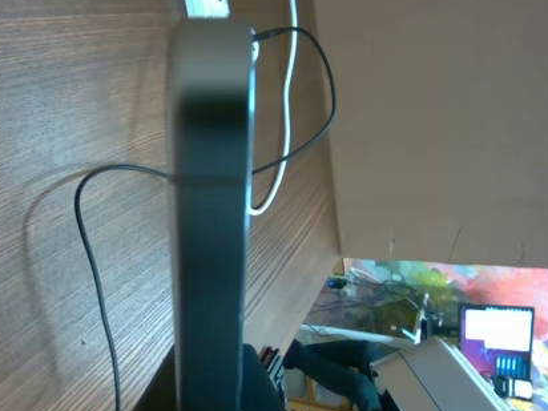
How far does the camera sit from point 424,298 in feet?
7.515

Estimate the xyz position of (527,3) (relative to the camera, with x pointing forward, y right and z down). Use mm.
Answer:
(704, 376, -304)

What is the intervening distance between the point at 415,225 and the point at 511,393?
5.884 ft

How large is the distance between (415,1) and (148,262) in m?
0.625

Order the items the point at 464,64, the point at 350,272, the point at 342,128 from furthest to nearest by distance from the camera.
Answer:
the point at 350,272, the point at 342,128, the point at 464,64

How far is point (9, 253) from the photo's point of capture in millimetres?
281

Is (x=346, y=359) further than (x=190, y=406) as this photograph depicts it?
Yes

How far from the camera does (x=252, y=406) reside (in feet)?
0.214

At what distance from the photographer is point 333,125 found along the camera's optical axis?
88.2cm

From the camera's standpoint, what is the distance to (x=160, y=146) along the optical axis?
0.427 meters

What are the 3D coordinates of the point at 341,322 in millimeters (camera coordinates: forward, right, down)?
(2235, 331, 592)

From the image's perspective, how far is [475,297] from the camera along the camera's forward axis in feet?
7.413

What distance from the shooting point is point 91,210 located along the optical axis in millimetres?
347

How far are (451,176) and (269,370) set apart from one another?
0.491 metres

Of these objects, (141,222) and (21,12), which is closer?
(21,12)

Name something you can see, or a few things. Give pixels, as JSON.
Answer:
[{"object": "phone", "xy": [212, 210]}]

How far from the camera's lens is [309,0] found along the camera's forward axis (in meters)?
0.787

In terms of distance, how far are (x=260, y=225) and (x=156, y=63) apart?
0.287 m
